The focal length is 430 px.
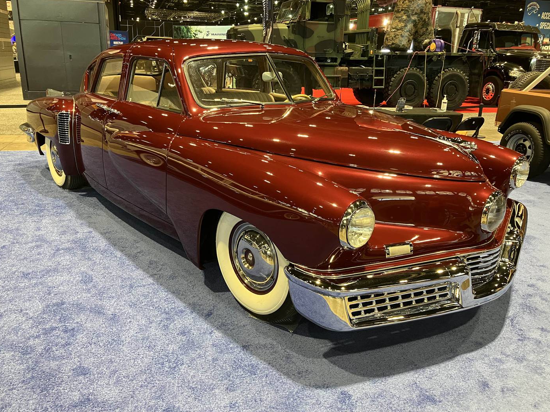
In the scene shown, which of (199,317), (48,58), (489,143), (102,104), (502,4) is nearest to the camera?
(199,317)

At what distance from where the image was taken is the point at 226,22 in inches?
1585

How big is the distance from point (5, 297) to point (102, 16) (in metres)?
10.0

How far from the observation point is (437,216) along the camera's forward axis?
2134mm

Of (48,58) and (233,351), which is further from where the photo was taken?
(48,58)

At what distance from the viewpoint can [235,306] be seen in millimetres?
2456

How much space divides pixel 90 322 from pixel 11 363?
0.40 metres

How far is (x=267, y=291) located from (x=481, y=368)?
3.50 ft

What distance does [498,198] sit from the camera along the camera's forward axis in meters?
2.20

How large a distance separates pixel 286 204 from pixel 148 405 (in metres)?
0.99

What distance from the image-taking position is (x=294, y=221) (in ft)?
6.01

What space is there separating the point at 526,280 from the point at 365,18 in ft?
33.4

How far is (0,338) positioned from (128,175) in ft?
4.04

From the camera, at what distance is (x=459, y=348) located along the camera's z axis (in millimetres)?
2136

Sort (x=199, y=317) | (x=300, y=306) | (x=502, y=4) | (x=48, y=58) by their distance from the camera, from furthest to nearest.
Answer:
(x=502, y=4) → (x=48, y=58) → (x=199, y=317) → (x=300, y=306)

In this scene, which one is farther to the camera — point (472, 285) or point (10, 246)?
point (10, 246)

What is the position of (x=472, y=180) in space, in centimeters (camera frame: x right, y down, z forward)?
(102, -13, 223)

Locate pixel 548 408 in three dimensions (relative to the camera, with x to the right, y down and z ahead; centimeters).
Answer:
(112, 83, 177)

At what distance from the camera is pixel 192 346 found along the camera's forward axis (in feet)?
6.92

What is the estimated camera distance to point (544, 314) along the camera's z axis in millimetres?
2437

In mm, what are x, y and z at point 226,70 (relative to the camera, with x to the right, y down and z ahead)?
(-345, -966, 3073)

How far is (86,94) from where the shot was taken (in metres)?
3.76

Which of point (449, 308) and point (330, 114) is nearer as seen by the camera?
point (449, 308)
